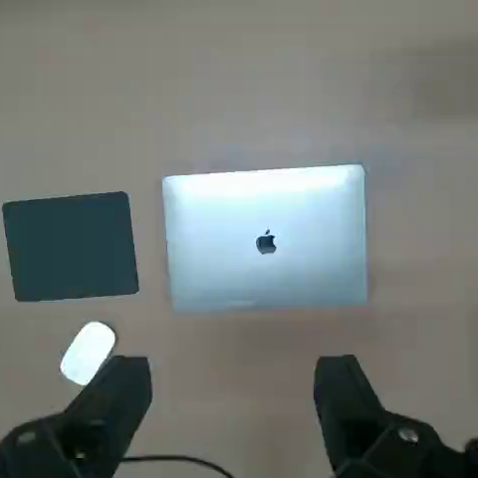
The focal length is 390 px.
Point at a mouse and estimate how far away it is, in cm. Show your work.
Position in the image: (89, 352)
Edge pixels: (68, 379), (108, 325)
Apparent size = √((108 - 68)² + (379 - 325)²) = 67 px
True size ≈ 11.3 cm
Depth = focal length · true size / apparent size = 390 · 11.3 / 67 = 65.8 cm
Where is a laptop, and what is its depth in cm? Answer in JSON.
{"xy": [266, 239], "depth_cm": 59.2}
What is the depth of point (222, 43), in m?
0.576
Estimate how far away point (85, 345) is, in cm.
61.2
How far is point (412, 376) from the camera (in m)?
0.612
